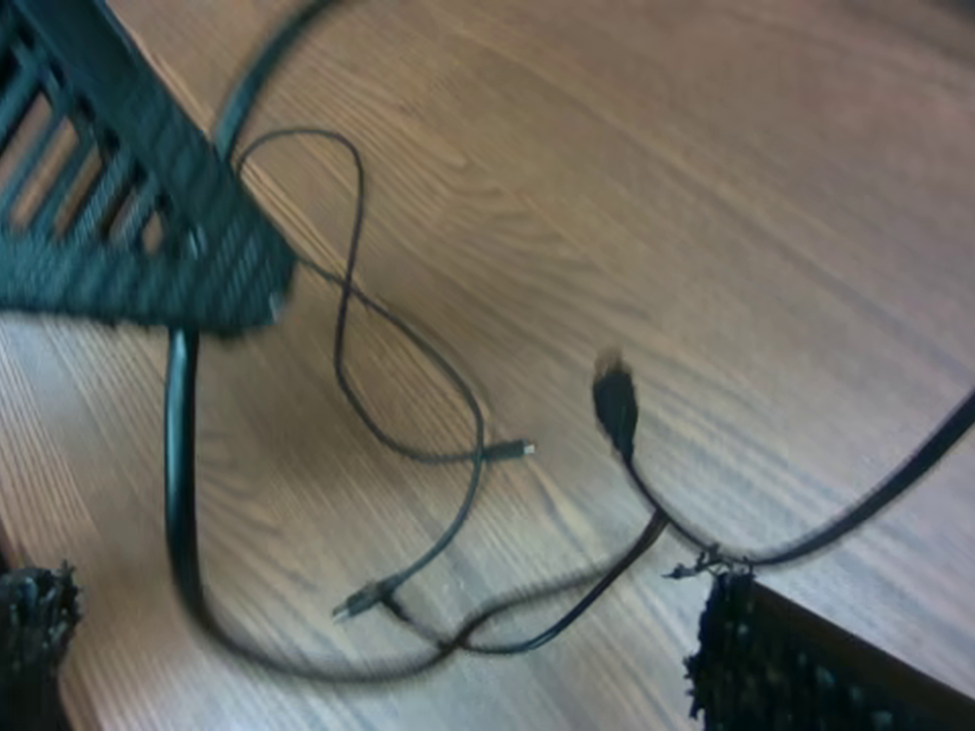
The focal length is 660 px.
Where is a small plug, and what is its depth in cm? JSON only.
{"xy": [612, 384], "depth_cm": 41.9}
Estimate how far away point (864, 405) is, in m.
0.370
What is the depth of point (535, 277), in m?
0.459
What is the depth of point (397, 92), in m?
0.554
